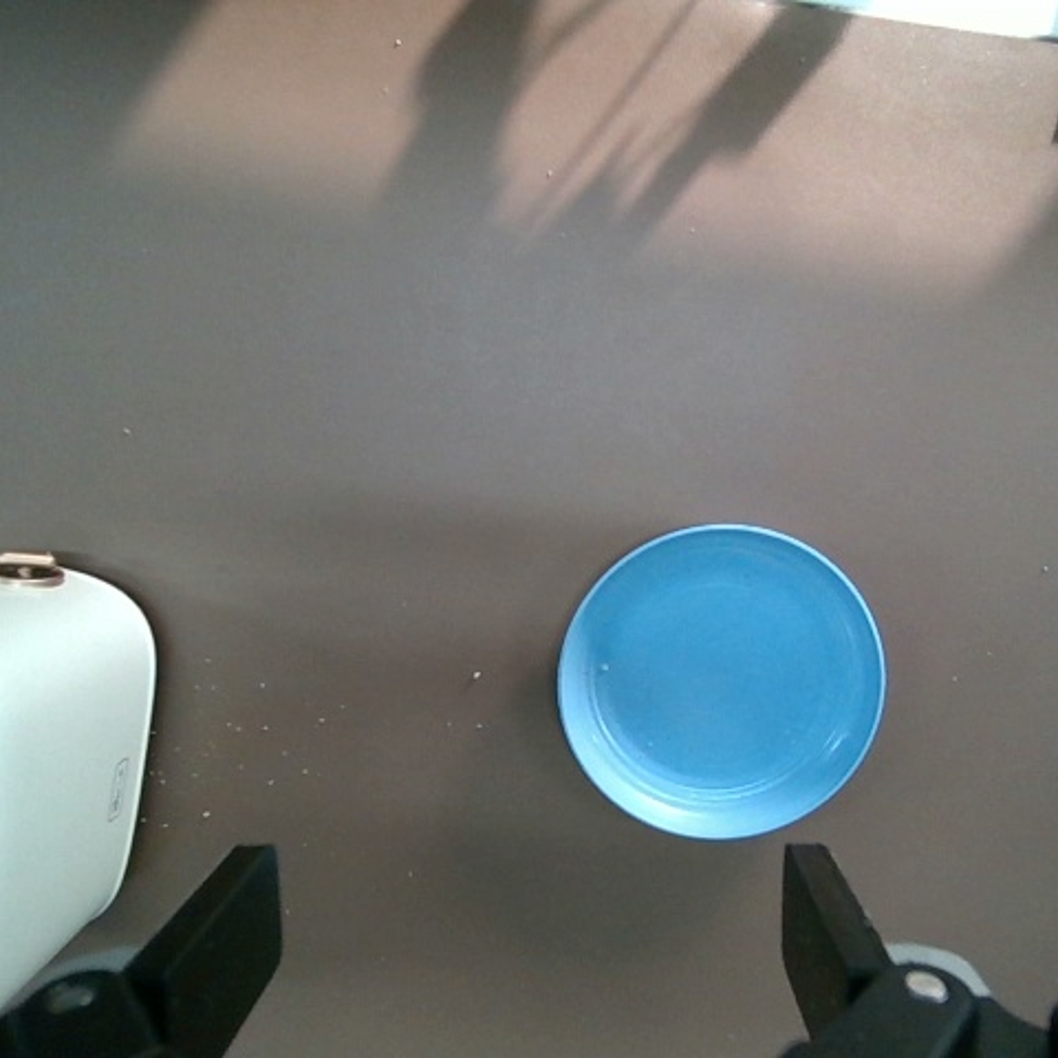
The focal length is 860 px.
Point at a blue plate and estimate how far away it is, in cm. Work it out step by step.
Position in the image: (721, 673)
Edge pixels: (608, 795), (837, 566)
Size in pixels = √((837 − 608)² + (795 − 566)²) = 324 px
Physical size ≈ 19.8 cm
Distance from the camera = focal length × physical size ÷ size in pixels = 860 × 19.8 ÷ 324 = 52.6 cm
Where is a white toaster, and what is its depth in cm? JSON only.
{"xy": [16, 677], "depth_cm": 39.9}
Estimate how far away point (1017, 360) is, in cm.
51.9
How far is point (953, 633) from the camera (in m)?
0.542
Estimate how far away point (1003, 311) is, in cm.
51.5
